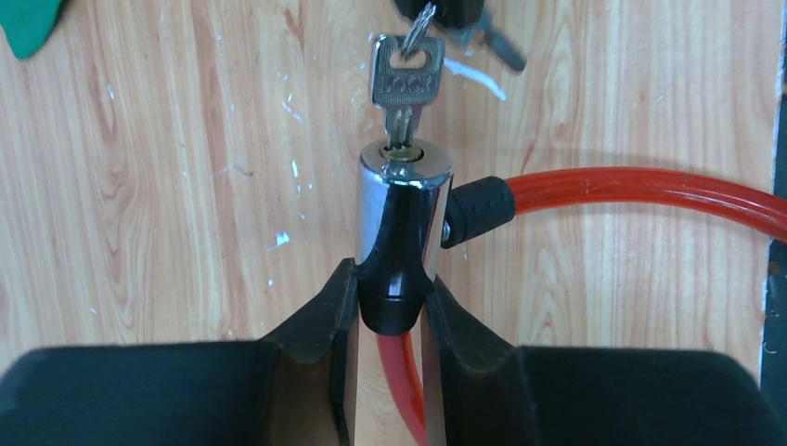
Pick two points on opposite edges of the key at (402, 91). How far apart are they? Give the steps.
Physical size: about 1.6 cm
Edges: (370, 88), (437, 95)
Size in the image = sqrt((437 - 370)^2 + (95 - 88)^2) = 67 px
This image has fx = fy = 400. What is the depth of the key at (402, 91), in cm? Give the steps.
Depth = focal length * physical size / size in the image = 400 * 1.6 / 67 = 9.6 cm
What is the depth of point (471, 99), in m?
0.183
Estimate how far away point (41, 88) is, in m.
0.288
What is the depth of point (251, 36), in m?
0.219
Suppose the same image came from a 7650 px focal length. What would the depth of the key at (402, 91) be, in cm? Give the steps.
Depth = focal length * physical size / size in the image = 7650 * 1.6 / 67 = 182.7 cm
